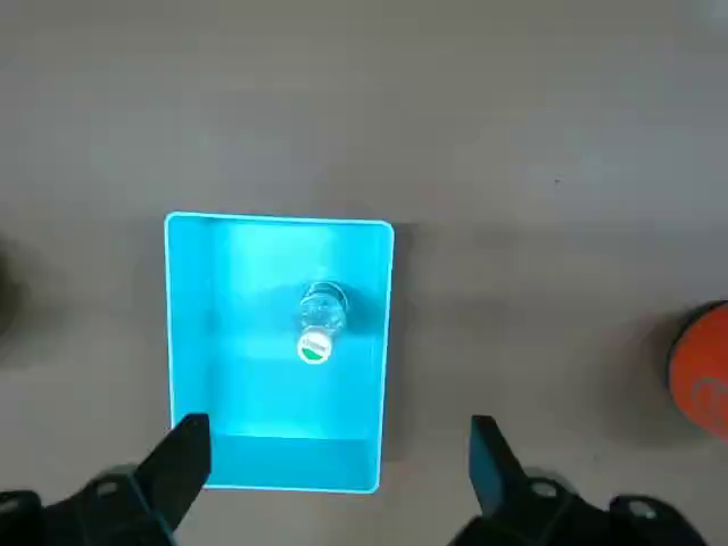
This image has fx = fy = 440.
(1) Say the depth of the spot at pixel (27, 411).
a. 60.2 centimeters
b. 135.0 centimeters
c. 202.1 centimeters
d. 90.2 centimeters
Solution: a
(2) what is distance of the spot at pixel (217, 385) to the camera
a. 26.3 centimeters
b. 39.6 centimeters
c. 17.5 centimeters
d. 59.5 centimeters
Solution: d
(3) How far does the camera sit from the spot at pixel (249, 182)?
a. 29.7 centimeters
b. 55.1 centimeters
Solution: b
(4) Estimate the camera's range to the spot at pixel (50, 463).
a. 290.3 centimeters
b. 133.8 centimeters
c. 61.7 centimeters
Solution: c
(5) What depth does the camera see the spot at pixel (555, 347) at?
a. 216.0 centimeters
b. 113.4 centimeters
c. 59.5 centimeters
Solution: c
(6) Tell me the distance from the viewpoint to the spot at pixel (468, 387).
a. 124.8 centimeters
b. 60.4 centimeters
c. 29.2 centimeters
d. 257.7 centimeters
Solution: b
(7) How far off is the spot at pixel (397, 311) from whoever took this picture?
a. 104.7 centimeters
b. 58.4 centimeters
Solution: b
